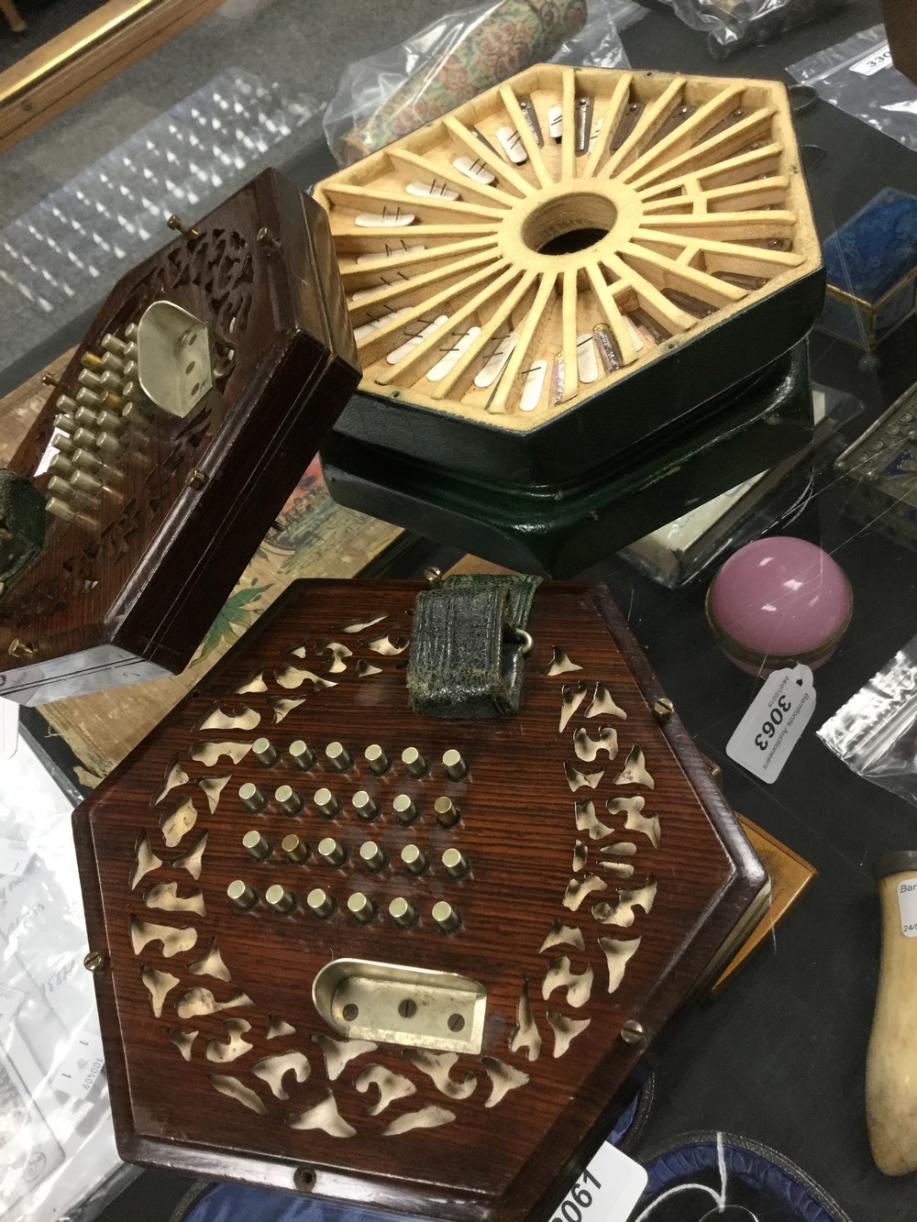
1. the camera and the central round hole more than 24 cm apart?
[1] No
[2] Yes
[2] Yes
2. I'd like the distance from the camera to the auction tag at (774,722).
[1] 65.3 cm
[2] 29.4 cm
[3] 43.8 cm
[4] 97.2 cm
[3] 43.8 cm
3. Is it more than 20 cm from the camera to the hexagonal concertina end at (572,267)?
[1] Yes
[2] No
[1] Yes
4. Is the dark green leather at (469,645) more remote from the camera than the spot at pixel (576,205)?
[1] Yes
[2] No
[2] No
5. At what distance from the camera does the spot at pixel (897,376) appear?
[1] 27.2 cm
[2] 7.8 cm
[3] 14.6 cm
[4] 50.8 cm
[4] 50.8 cm
